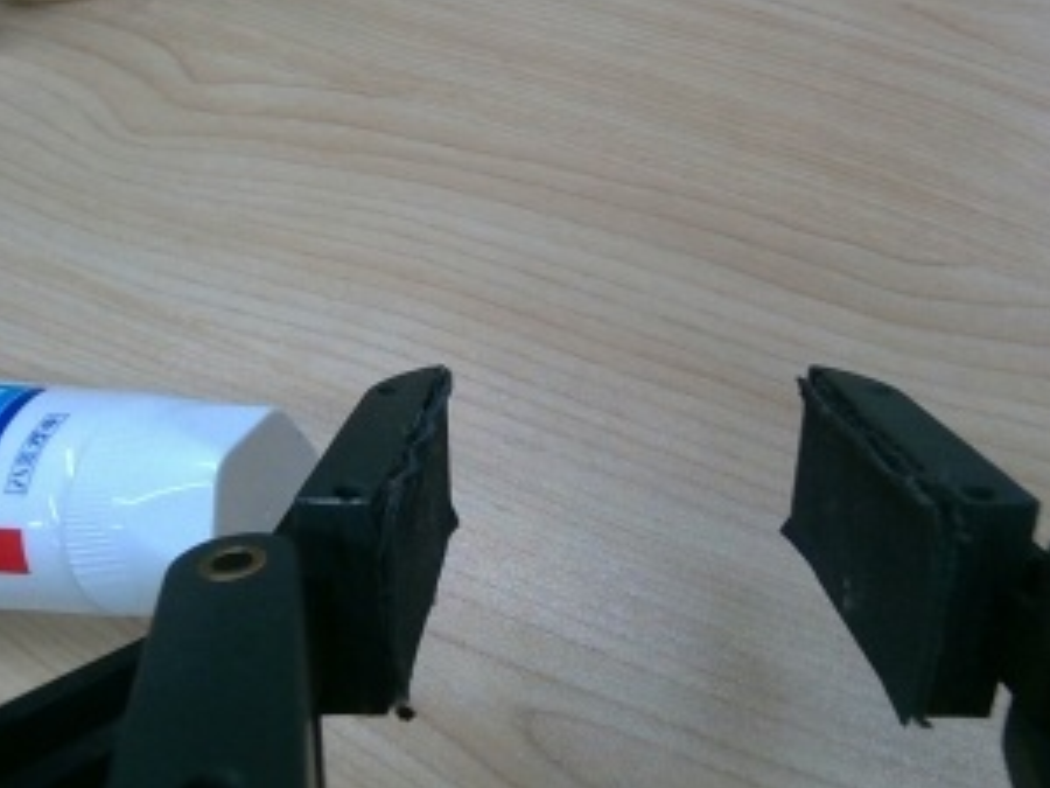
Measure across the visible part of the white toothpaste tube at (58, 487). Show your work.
Actual size ≈ 3.7 cm
Edge pixels: (46, 609), (68, 389)
Size in pixels = sqrt((68 - 46)^2 + (609 - 389)^2) = 221 px
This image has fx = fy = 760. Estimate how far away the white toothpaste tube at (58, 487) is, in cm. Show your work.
Depth = focal length * actual size / size in pixels = 760 * 3.7 / 221 = 12.7 cm
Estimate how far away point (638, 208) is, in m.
0.193
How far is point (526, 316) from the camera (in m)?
0.178
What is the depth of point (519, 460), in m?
0.159
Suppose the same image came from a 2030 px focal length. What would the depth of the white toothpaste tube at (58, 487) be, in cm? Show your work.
Depth = focal length * actual size / size in pixels = 2030 * 3.7 / 221 = 34.0 cm
